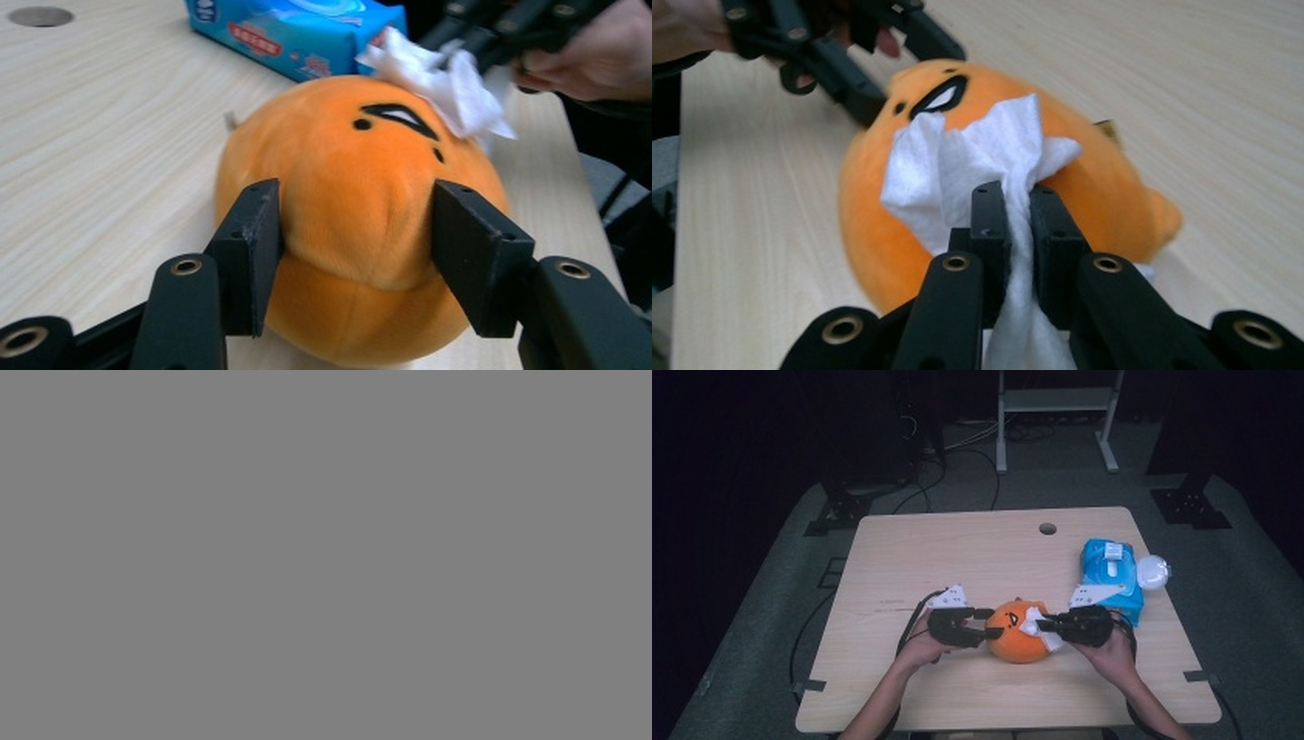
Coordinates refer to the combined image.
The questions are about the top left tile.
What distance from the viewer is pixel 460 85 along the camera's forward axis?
128 millimetres

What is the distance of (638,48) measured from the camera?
188 mm

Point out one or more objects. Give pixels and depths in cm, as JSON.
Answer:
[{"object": "blue wipes pack", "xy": [286, 24], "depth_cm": 28.8}]

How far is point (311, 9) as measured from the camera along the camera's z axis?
0.297 meters

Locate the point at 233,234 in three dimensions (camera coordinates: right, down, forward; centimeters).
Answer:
(-1.9, 1.0, 7.1)

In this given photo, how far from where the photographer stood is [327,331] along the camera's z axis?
0.095 metres

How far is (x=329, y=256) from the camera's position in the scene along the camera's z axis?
91 millimetres

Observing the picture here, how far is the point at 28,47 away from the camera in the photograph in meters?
0.282

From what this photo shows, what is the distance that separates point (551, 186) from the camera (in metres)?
0.283

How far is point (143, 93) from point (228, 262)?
0.818ft

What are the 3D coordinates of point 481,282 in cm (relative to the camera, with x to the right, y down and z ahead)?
(3.3, 2.1, 7.4)

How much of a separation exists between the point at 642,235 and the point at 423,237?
0.434 m

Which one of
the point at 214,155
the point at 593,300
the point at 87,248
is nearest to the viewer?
the point at 593,300

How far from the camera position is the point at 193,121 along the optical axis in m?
0.254

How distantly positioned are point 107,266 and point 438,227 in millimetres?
157

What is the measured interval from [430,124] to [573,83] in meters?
0.179

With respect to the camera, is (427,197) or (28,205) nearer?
(427,197)

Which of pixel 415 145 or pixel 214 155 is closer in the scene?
pixel 415 145
